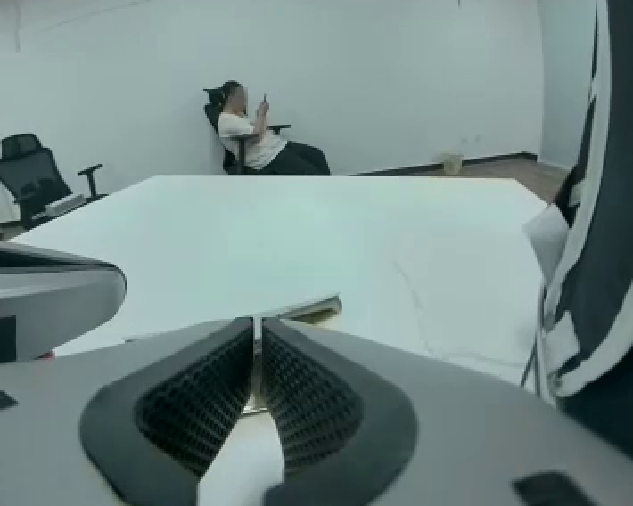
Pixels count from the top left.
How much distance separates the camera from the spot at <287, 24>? Around 1.90m.
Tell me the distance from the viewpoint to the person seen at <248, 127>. Around 1.87m.
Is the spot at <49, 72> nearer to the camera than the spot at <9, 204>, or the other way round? The spot at <49, 72>.
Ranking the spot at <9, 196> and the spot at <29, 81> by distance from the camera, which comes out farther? The spot at <9, 196>.
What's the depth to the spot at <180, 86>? Around 1.89m.
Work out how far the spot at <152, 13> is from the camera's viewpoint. Around 1.45m.
